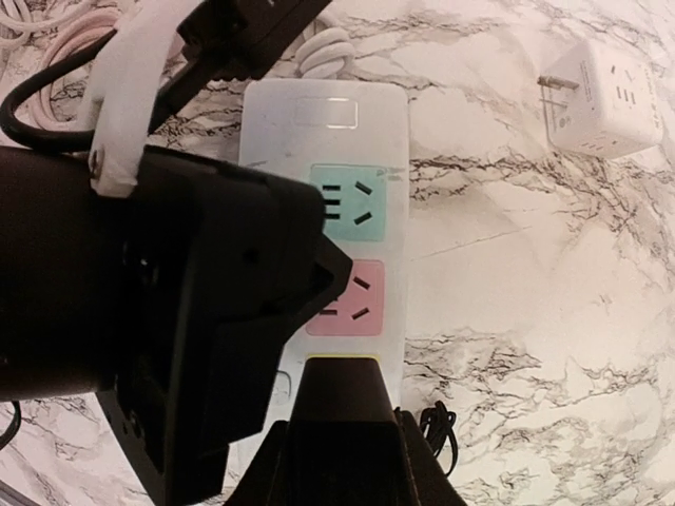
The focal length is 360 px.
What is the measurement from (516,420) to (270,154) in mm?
211

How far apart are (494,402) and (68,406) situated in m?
0.27

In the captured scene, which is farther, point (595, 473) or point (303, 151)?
point (595, 473)

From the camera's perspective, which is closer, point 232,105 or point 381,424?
point 381,424

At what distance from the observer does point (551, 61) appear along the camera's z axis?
7.76 inches

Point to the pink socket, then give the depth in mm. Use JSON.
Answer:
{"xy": [353, 300], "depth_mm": 158}

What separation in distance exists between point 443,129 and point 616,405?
24.0 cm

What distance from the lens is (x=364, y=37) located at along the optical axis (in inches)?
7.53

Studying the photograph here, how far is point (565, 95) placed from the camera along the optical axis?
0.17m

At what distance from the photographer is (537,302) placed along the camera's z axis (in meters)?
0.19

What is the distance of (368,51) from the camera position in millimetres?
191

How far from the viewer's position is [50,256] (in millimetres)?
48

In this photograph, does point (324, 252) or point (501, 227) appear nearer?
point (324, 252)

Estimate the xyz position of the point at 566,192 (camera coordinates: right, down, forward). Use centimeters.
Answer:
(15.2, -3.7, 19.6)

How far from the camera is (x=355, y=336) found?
0.16m

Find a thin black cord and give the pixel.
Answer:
[438,430]

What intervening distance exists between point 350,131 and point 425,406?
15.0 cm

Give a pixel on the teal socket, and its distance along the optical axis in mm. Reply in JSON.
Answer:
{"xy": [350, 201], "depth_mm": 158}

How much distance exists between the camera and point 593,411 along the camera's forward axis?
0.642 ft

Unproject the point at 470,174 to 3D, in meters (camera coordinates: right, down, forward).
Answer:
(0.081, -0.043, 0.193)

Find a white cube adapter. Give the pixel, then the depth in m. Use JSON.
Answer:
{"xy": [603, 97], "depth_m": 0.140}
